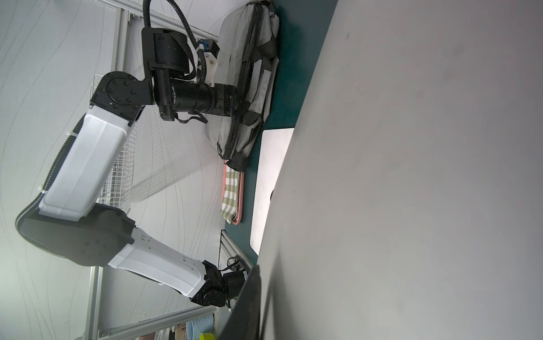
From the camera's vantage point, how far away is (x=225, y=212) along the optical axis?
27.97 inches

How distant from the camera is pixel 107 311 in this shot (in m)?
0.635

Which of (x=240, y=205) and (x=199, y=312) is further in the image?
(x=199, y=312)

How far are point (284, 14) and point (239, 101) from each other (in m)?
0.231

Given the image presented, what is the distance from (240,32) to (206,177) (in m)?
0.500

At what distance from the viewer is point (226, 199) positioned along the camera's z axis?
72.0cm

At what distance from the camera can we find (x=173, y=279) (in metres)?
0.425

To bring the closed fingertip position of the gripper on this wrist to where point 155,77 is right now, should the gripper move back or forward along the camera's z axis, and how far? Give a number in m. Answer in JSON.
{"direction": "forward", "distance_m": 0.225}

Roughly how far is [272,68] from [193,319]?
92.1 cm

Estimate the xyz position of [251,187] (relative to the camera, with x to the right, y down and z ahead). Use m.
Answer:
(-0.069, 0.057, 0.560)

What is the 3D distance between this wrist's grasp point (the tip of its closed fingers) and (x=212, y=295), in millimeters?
490

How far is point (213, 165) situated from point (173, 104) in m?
0.453

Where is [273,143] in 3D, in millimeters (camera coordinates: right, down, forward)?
(-4, -52, 459)

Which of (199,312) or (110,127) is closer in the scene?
(110,127)

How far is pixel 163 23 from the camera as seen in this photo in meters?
0.644

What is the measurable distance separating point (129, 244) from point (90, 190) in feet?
0.381

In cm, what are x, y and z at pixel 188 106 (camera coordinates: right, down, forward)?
(-17.0, -10.9, 37.2)

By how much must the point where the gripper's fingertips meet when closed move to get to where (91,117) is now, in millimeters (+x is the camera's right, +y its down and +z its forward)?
(-283, -120, 195)

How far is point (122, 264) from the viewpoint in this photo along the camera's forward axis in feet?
1.185

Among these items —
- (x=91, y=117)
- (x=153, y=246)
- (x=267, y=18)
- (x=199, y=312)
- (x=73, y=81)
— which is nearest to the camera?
(x=91, y=117)

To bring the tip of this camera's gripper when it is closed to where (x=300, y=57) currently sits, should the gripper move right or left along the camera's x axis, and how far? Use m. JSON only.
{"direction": "right", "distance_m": 0.052}

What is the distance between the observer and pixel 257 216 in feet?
1.644

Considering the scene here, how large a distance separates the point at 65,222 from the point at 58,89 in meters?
0.476

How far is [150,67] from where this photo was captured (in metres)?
0.309

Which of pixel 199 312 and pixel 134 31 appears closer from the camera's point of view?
pixel 134 31

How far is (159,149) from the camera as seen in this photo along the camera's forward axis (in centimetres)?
68.2

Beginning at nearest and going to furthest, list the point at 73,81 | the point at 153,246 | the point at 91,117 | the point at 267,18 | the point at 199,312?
1. the point at 91,117
2. the point at 153,246
3. the point at 267,18
4. the point at 73,81
5. the point at 199,312
